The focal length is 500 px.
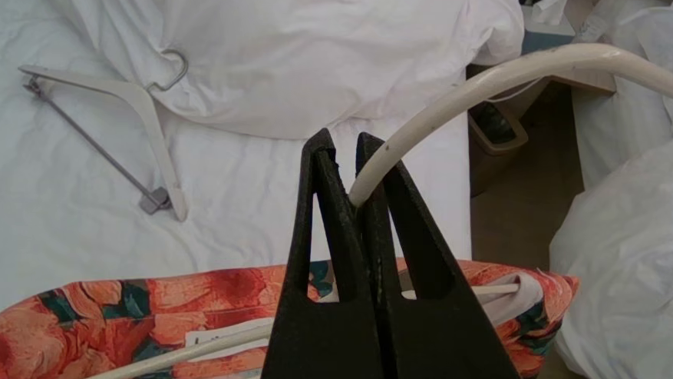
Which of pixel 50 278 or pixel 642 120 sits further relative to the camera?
pixel 642 120

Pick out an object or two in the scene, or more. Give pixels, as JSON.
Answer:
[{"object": "hanger", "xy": [512, 72]}]

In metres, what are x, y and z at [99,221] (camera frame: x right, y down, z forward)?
(-0.399, 0.052, 0.819)

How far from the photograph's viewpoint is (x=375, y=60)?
0.92m

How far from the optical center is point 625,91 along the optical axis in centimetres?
139.2

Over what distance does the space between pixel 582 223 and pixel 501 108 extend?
514 millimetres

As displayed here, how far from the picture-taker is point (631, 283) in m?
1.04

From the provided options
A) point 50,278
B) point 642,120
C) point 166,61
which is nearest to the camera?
point 50,278

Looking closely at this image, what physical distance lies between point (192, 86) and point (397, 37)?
1.285ft

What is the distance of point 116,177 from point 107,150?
6.0 centimetres

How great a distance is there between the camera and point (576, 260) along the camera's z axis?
114.5cm

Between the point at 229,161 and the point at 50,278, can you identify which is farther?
the point at 229,161

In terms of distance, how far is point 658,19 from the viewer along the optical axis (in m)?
1.30

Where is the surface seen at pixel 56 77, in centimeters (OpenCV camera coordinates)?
(-53.8, -21.4, 91.6)

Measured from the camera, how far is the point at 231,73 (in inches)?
34.98

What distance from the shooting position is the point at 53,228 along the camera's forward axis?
0.80 meters

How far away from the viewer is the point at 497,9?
1037 mm

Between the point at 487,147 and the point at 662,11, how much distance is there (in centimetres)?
55.8
